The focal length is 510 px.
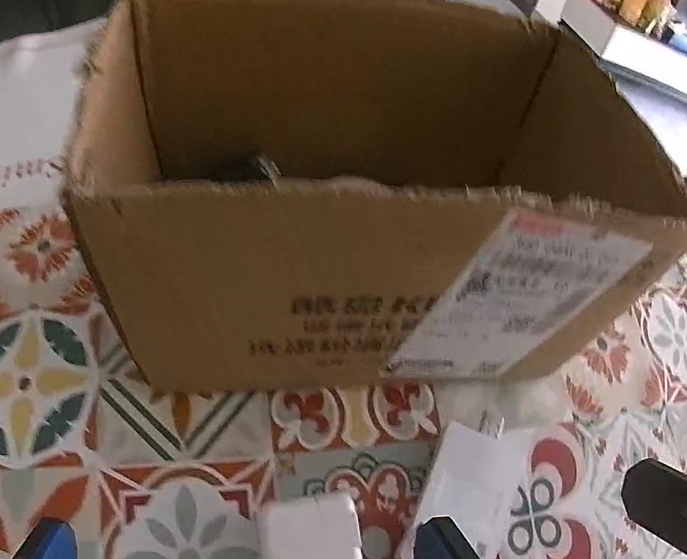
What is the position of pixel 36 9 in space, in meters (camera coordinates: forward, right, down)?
(1.170, -0.837, -0.875)

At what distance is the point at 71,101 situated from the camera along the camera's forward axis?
385 millimetres

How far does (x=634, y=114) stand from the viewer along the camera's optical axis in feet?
0.67

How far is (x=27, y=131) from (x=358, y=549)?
401 mm

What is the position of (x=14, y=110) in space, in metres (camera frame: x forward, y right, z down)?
(0.375, -0.283, -0.172)

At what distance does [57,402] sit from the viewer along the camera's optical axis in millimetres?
234

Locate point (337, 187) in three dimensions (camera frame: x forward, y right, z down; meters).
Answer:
(0.138, -0.001, -0.025)

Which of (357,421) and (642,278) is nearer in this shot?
(642,278)

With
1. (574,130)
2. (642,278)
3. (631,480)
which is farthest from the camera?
(574,130)

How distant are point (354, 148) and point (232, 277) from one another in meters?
0.17

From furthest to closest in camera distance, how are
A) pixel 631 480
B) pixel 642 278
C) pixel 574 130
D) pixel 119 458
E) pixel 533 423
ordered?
pixel 533 423
pixel 574 130
pixel 119 458
pixel 642 278
pixel 631 480

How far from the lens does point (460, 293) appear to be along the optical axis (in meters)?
0.19

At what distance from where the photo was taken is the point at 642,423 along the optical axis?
0.29 metres

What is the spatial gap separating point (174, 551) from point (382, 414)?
0.422 feet

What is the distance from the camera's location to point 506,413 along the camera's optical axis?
27.6 centimetres

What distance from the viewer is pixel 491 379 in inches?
11.27

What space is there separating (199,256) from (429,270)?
7.7 centimetres

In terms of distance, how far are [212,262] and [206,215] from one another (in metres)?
0.02

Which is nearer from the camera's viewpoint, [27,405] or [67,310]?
[27,405]

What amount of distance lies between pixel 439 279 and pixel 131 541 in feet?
0.60

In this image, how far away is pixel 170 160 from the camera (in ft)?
0.96

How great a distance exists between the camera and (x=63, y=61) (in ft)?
1.40

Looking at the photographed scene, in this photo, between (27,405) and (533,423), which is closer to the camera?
(27,405)
